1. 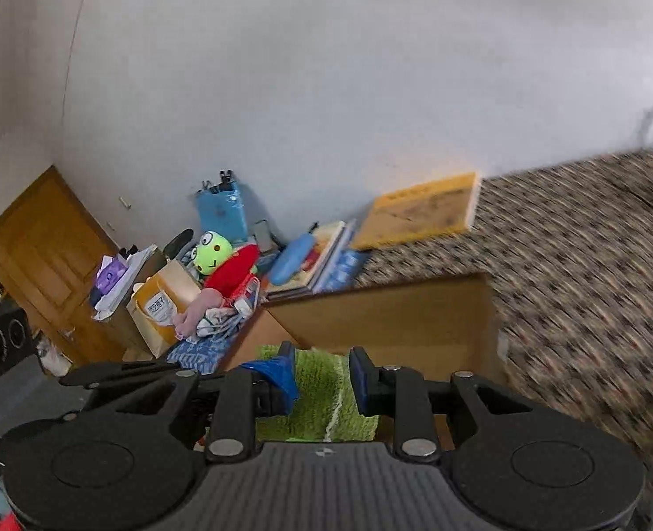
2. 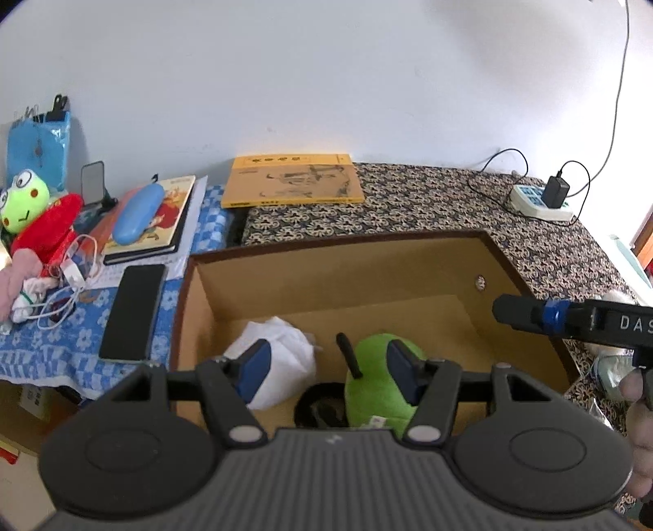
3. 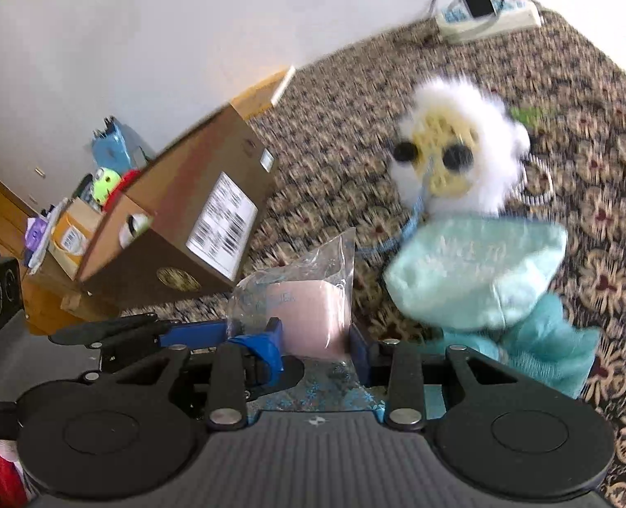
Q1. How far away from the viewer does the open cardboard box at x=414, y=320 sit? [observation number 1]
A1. approximately 0.356 m

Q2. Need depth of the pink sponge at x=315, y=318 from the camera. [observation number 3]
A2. approximately 0.138 m

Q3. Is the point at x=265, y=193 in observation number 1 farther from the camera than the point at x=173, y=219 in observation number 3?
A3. yep

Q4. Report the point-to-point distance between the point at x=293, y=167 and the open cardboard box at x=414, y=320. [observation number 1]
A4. approximately 0.607 m

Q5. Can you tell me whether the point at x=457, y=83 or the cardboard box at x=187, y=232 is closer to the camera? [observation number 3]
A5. the point at x=457, y=83

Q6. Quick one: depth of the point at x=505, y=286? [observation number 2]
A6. approximately 0.298 m

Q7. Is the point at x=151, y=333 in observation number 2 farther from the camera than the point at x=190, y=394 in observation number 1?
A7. yep

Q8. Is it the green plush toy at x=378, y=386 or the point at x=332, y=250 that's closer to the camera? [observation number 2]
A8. the green plush toy at x=378, y=386

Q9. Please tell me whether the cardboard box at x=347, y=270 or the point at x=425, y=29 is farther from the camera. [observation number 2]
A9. the point at x=425, y=29

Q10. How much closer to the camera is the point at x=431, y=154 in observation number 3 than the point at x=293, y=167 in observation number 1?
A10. 0.650 m

